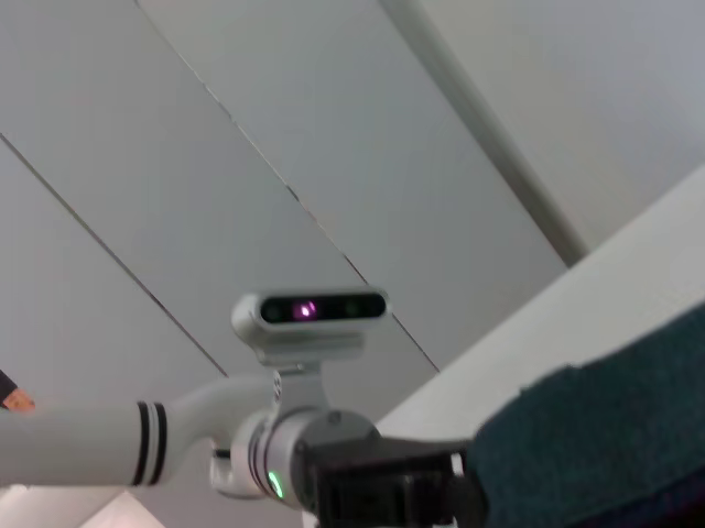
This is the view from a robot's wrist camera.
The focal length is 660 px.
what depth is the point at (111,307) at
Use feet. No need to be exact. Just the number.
4
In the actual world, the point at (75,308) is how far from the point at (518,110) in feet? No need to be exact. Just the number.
3
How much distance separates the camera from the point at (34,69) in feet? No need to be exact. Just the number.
4
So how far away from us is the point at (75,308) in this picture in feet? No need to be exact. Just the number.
4
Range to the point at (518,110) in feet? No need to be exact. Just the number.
4
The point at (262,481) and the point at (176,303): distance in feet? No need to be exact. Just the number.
3
